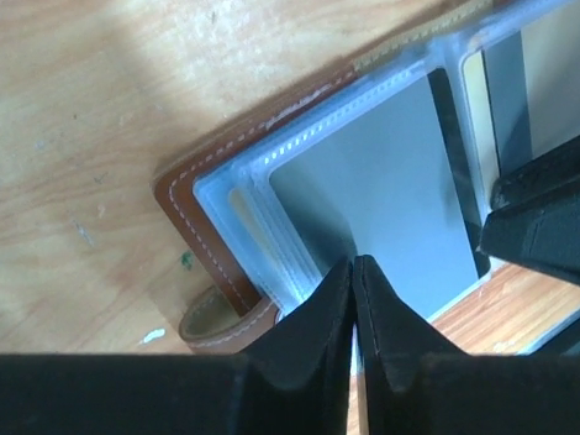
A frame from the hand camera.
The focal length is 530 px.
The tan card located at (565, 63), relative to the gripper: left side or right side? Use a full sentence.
In this image, the tan card located at (565, 63) sits on the gripper's right.
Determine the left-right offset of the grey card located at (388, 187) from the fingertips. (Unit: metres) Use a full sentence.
The lateral move that lines the hand up with the grey card located at (388, 187) is 0.010 metres to the right.
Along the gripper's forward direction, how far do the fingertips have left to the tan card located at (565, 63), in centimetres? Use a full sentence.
Projected onto the approach axis, the distance from the fingertips to the tan card located at (565, 63) comes to 5.3 centimetres.
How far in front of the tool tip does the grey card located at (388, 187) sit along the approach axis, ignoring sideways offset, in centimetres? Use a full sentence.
Ignoring sideways offset, the grey card located at (388, 187) is ahead of the fingertips along the gripper's axis by 1.7 centimetres.
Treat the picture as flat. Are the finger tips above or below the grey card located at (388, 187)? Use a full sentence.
In the picture, the finger tips are below the grey card located at (388, 187).
